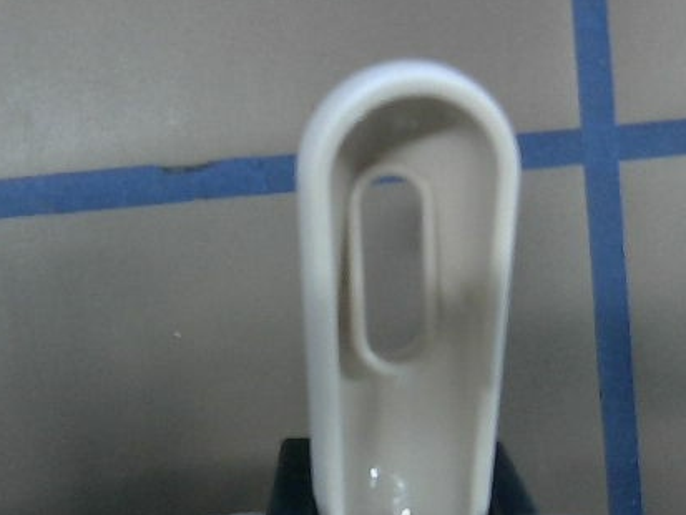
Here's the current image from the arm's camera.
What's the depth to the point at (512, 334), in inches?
8.4
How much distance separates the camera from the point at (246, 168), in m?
0.206
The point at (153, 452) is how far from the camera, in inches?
7.9
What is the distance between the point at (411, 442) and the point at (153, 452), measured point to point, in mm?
82
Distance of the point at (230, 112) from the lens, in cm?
20.7
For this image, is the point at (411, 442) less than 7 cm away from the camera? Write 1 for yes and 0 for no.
0
